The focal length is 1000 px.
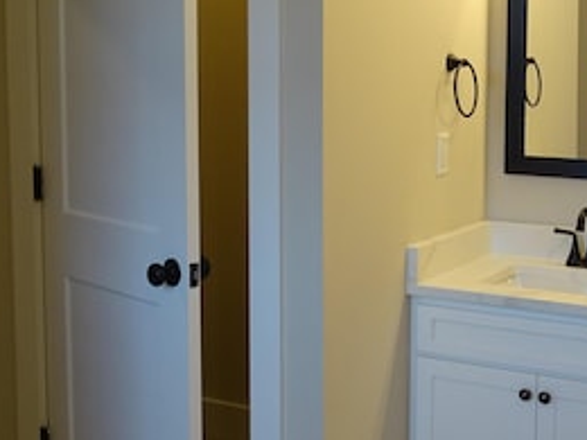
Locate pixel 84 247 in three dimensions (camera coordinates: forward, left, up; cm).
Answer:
(272, 54, -7)

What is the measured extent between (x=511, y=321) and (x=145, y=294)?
0.96 metres

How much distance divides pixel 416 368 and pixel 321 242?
0.65 meters

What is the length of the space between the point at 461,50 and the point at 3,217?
1420 mm

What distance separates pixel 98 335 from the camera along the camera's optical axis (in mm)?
2710

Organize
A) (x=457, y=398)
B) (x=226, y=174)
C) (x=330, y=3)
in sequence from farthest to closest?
(x=226, y=174), (x=457, y=398), (x=330, y=3)

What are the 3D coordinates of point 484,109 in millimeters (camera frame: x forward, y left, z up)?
(3171, -616, 357)

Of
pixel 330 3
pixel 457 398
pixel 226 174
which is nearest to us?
pixel 330 3

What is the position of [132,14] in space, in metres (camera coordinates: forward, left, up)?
(2.44, 0.39, 0.50)

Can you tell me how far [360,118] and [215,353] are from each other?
66.8 inches

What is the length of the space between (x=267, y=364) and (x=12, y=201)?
0.93 metres

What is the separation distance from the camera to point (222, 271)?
3.89m

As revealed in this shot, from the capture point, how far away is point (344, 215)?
246 centimetres

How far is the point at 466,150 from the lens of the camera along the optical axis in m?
3.07

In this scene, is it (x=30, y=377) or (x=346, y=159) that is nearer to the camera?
(x=346, y=159)

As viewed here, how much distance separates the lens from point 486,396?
2745 millimetres

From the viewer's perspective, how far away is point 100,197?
2.63 metres

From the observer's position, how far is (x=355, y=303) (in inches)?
100

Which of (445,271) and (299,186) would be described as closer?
(299,186)

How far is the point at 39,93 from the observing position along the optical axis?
2.80m

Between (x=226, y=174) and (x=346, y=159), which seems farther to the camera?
(x=226, y=174)

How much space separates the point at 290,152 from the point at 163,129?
0.30 m

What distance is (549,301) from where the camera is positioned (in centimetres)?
259
